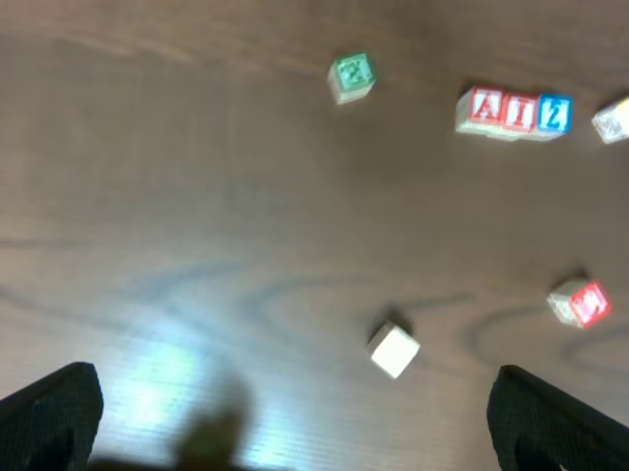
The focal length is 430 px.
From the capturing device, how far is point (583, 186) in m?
0.424

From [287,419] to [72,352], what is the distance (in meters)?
0.208

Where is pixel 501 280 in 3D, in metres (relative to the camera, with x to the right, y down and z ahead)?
(0.178, 0.043, 0.416)

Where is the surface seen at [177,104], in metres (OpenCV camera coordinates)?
(-0.128, -0.123, 0.389)

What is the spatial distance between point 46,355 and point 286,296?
0.227 meters

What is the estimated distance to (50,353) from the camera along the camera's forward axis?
37.5 centimetres

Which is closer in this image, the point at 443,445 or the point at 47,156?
the point at 47,156

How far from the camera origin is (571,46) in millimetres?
425

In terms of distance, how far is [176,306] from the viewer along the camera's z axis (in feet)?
1.270

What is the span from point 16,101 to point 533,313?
1.730 ft

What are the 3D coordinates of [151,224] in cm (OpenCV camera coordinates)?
(-15.1, -1.0, 38.6)

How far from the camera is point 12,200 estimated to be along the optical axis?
37.4cm

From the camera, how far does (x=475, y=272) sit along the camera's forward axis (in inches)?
16.30

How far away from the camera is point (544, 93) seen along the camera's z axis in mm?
422

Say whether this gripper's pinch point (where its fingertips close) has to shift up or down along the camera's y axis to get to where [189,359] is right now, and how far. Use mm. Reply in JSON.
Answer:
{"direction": "down", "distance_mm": 81}

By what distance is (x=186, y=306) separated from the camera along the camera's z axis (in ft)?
1.273

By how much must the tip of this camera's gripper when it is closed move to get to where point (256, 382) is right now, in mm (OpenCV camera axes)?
(-49, 103, 298)

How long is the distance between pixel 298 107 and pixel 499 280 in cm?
25.3

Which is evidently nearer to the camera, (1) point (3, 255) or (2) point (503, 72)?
(1) point (3, 255)

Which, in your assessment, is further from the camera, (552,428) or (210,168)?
(210,168)

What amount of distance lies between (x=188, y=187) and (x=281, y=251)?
0.344 ft

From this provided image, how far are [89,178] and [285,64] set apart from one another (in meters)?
0.211

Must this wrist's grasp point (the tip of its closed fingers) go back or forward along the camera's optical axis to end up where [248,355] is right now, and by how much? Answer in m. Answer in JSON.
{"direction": "forward", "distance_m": 0.298}

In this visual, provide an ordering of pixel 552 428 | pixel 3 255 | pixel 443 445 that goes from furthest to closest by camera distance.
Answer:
pixel 443 445 > pixel 3 255 > pixel 552 428

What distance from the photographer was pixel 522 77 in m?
0.420

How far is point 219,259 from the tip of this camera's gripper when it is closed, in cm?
30.8

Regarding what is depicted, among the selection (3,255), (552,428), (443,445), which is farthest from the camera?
(443,445)
